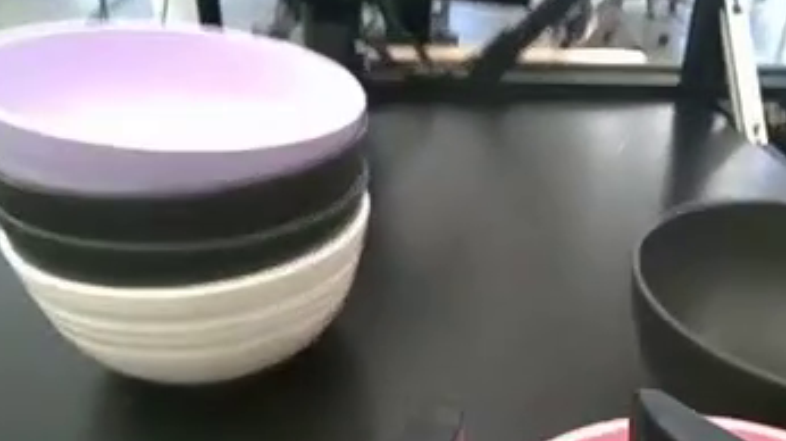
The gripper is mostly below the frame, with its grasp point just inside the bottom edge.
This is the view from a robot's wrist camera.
Which way and how far, on each of its three axes, should the hand travel to reach the lavender bowl @ (130, 110), in centimeters?
Answer: 17cm left; 2cm up; 25cm forward.
How far ahead along the tool axis is the top black bowl @ (228, 212) from the TCP, in centimeters?
Answer: 15cm.
Is the top black bowl @ (228, 212) right of the gripper or left of it?
Answer: Left.
